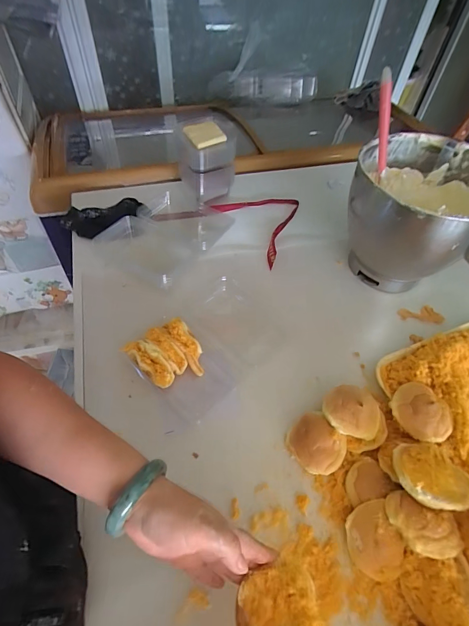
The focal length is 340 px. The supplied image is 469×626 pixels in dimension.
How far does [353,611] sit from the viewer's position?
378 millimetres

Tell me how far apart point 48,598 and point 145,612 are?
0.462 ft

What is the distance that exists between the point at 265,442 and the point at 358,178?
1.562 ft

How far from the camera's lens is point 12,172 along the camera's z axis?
942 mm

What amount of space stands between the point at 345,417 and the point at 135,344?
32.1 centimetres

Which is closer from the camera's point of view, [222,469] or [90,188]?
[222,469]

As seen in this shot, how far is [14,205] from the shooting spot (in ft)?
3.38

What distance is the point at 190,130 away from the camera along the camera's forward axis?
2.446 feet

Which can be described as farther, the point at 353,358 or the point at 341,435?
the point at 353,358

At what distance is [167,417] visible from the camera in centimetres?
49.5

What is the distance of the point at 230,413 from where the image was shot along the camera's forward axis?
1.639 ft

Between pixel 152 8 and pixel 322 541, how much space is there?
4.862 feet

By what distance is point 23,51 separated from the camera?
103.5 cm

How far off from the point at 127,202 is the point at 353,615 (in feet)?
2.63

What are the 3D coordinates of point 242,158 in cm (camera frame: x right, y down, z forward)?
(2.1, -42.2, 92.7)

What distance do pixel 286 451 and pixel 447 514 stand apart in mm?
193

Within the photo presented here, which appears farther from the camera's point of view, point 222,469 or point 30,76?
point 30,76

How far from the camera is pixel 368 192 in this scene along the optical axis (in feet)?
1.89

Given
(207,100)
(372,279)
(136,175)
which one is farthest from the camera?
(207,100)

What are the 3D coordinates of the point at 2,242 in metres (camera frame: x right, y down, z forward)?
(-0.770, -0.234, 1.126)

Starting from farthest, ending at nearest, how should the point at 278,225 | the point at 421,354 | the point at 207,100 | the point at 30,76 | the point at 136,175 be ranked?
the point at 207,100 > the point at 30,76 > the point at 136,175 > the point at 278,225 > the point at 421,354

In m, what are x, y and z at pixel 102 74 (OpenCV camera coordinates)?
(-0.459, -0.831, 1.183)

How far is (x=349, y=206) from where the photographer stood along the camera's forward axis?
680 millimetres
